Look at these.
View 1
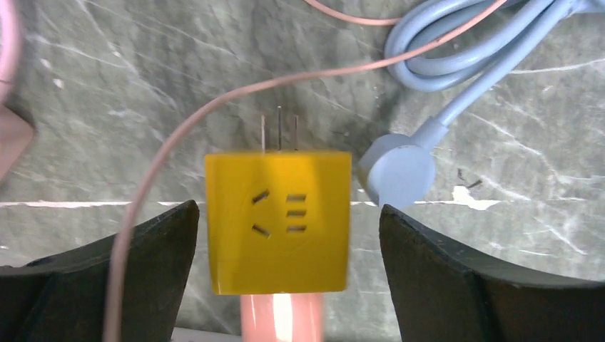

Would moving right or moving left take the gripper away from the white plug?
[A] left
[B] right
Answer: A
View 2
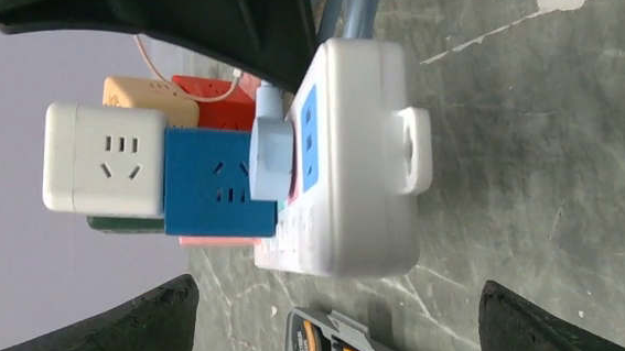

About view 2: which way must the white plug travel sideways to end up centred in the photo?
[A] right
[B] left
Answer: A
